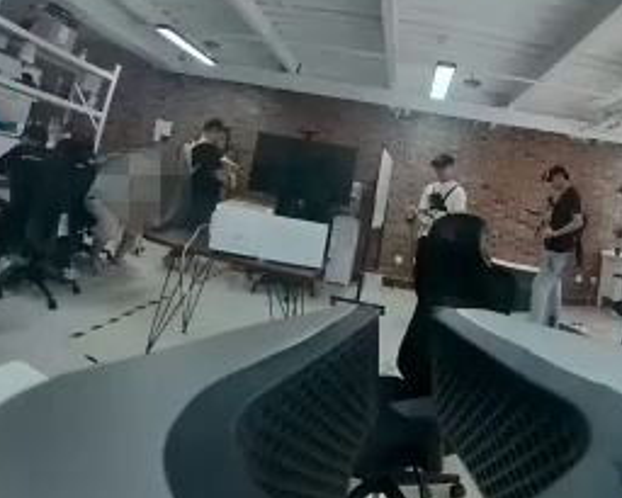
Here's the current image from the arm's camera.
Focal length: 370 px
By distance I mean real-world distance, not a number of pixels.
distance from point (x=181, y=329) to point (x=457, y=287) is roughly 217.5 centimetres
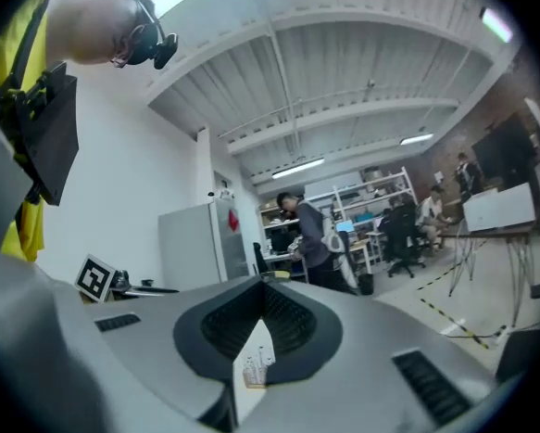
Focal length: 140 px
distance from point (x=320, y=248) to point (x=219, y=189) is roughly 141.7 centimetres
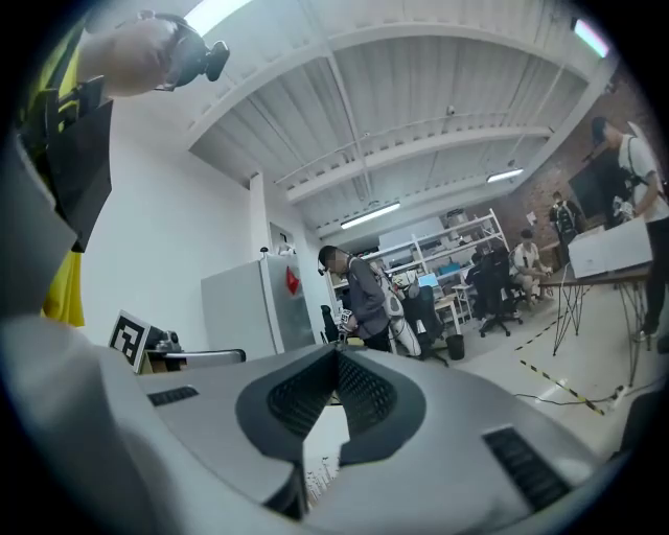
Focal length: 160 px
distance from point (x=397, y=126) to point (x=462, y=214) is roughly 239.1 centimetres
